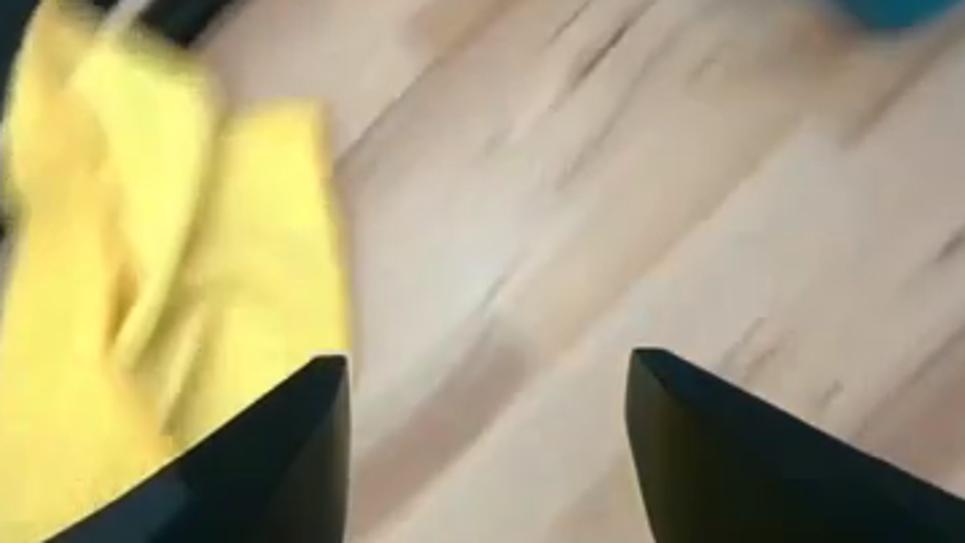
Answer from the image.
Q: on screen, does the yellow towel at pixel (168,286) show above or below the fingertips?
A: Above.
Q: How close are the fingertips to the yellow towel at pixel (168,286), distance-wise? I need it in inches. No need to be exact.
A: 12 inches.
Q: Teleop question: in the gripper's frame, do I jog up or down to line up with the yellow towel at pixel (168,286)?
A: Down.
